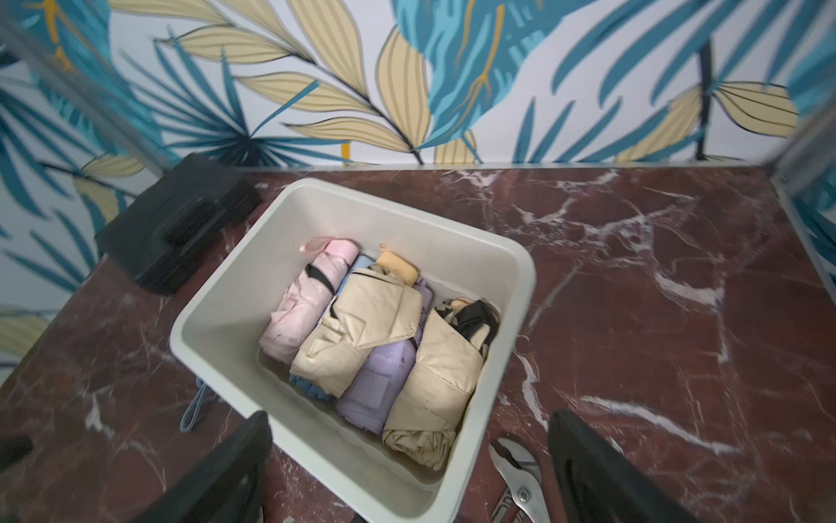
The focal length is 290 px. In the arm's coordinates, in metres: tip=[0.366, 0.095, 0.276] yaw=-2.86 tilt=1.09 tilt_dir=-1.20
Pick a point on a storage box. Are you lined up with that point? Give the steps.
Storage box: pixel (471, 262)
Going straight down, the gripper lands at: (456, 464)
Offset right in the image ≈ 0.034 m
Offset up in the image ≈ 0.155 m
Image right, in the arm's axes = (cos(yaw), sin(yaw)) = (cos(-2.86), sin(-2.86)) = (-0.961, -0.278)
Image up, in the arm's axes = (-sin(yaw), cos(yaw)) = (0.278, -0.961)
Move = offset right × image right + offset up × image up = 0.034 × (-0.961, -0.278) + 0.155 × (0.278, -0.961) = (0.010, -0.158) m
Target = tip + move = (0.366, 0.095) + (0.010, -0.158) = (0.376, -0.063) m
Length of the move = √(0.010² + (-0.158)²) = 0.158 m
Lined up (within 0.02 m)? 0.158 ≥ 0.02, so no
